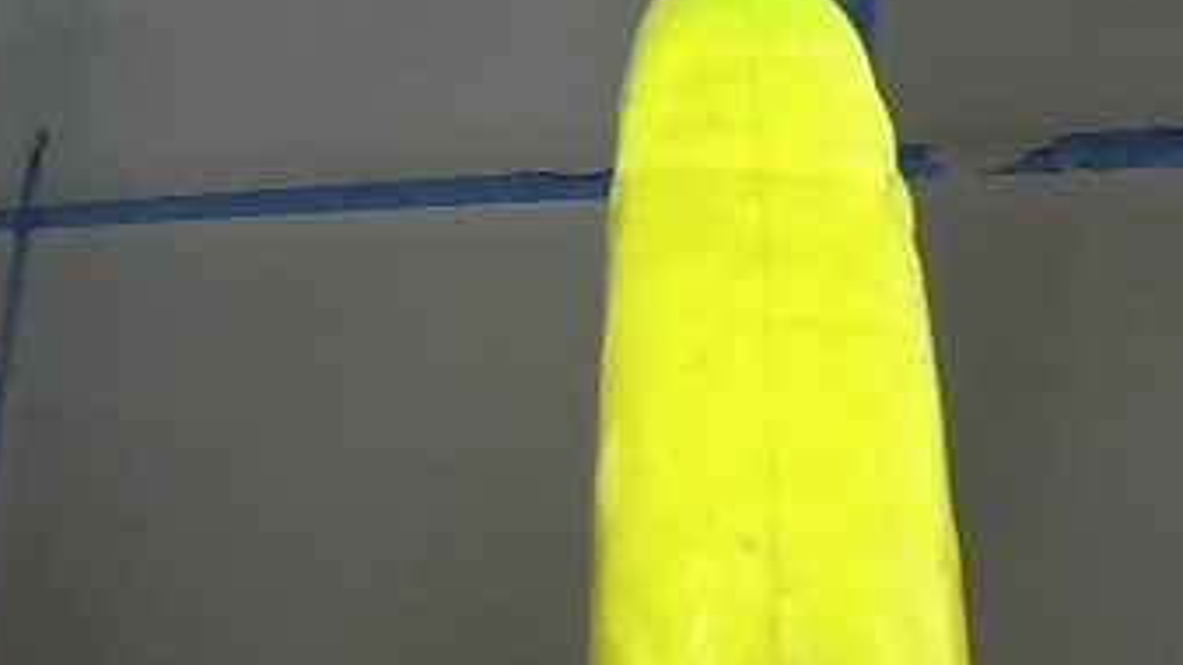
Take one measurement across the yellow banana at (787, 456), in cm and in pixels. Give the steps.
Actual span ≈ 2.9 cm
Endpoints: (600, 456), (943, 456)
Span in pixels = 943 − 600 = 343 px
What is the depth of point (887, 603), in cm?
12.3
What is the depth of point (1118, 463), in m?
0.397
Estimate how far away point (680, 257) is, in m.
0.143
